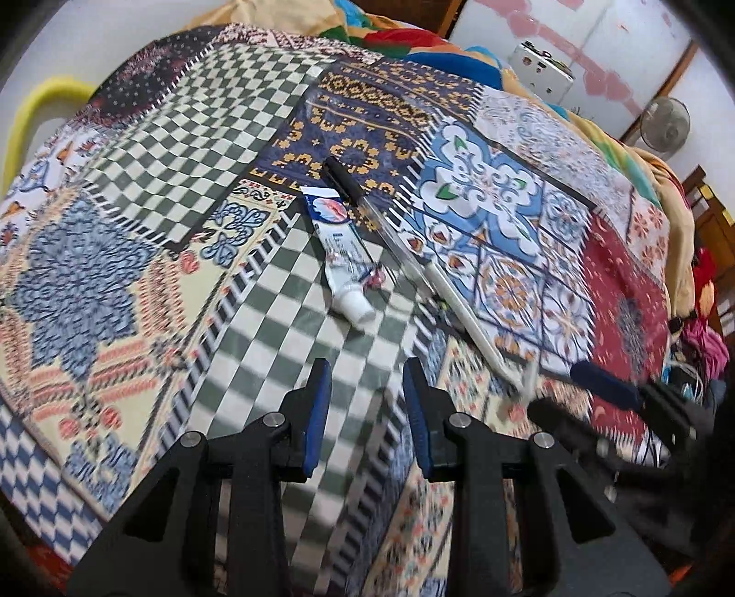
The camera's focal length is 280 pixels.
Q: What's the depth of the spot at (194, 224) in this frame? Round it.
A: Around 16 cm.
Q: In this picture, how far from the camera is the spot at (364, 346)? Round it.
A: Around 15 cm.
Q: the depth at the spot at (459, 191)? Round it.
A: Around 21 cm.
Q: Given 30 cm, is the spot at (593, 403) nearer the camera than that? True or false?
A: True.
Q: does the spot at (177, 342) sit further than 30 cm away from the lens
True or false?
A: False.
